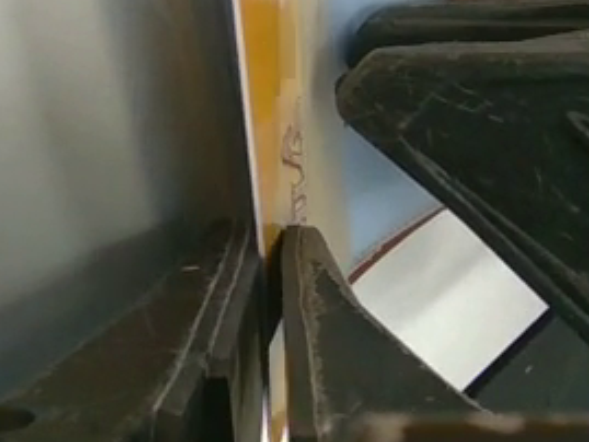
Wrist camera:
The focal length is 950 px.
1. Pixel (93,68) — depth? (in mm) Just the number.
130
2. Looking at this photo, what's the depth of pixel (570,154)? (in mm) Just the number.
148
3. Estimate how far from the lens pixel (49,416) is. (in mm) Just the number.
75
4. Checking: how far is pixel (261,42) from my camera right now? (in mm) Just the number.
131
5. Could you estimate how far pixel (520,117) is from the camera? (in mm) Just the number.
148
6. distance from pixel (49,416) to pixel (22,303)? (in mm) Just the number.
59
7. Any idea how far pixel (261,42) is from pixel (93,68)? (in mm) Just the number.
24
8. Pixel (231,239) — depth? (in mm) Just the number.
130
